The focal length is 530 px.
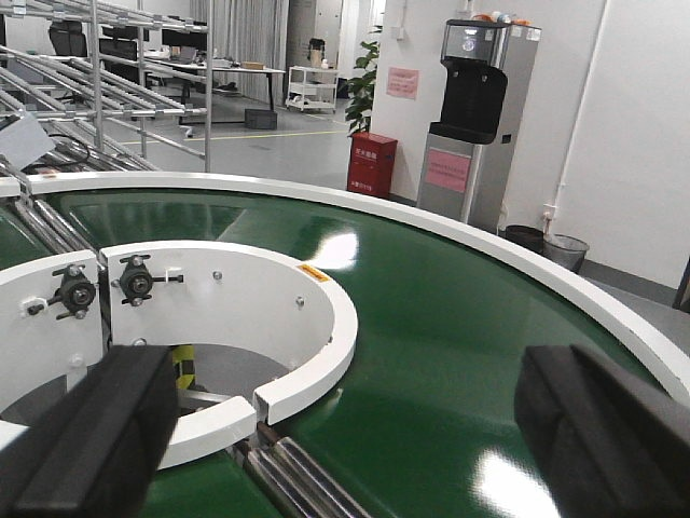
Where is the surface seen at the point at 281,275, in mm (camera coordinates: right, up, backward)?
(-122, -66, -1050)

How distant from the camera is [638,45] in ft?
8.853

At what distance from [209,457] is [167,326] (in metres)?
0.540

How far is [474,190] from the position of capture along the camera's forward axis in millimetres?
3007

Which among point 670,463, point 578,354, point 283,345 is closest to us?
point 670,463

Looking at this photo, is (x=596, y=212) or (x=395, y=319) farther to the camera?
(x=596, y=212)

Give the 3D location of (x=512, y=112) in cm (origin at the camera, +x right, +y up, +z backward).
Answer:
(95.5, 73.3, -301.9)

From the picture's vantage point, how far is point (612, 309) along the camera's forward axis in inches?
40.35

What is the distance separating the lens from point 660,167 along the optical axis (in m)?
2.741

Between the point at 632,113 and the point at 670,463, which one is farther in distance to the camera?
the point at 632,113

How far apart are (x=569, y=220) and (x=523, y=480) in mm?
2694

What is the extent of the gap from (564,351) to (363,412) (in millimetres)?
643

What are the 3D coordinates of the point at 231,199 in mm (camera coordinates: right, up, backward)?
(-318, 122, -1505)

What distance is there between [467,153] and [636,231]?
98.5cm

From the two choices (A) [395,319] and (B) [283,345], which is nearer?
(A) [395,319]

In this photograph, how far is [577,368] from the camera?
0.106 metres

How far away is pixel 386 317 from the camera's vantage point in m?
0.969

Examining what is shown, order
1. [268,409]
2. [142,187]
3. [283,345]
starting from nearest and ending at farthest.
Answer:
[268,409]
[283,345]
[142,187]

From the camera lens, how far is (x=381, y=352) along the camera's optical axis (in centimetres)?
86.3

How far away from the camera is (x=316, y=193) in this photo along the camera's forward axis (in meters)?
1.566

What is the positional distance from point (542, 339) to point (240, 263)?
59.6cm

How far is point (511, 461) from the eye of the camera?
66.5 cm

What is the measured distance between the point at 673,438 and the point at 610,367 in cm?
2.3
